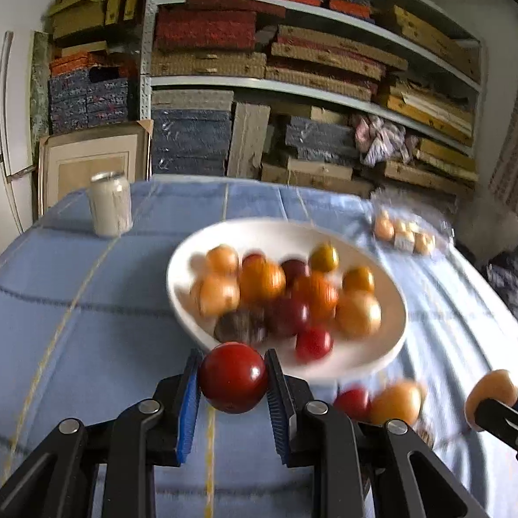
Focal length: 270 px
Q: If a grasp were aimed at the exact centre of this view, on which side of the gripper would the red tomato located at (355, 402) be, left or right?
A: Right
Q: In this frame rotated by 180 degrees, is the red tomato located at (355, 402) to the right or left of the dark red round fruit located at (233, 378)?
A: Left
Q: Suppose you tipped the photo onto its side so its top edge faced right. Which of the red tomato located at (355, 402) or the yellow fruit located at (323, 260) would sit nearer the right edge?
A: The yellow fruit
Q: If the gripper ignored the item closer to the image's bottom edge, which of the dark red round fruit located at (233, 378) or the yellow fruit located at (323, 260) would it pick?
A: The yellow fruit
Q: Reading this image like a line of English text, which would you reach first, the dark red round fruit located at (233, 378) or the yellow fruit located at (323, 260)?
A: The dark red round fruit
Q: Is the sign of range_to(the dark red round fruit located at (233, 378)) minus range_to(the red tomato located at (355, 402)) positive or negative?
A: Negative
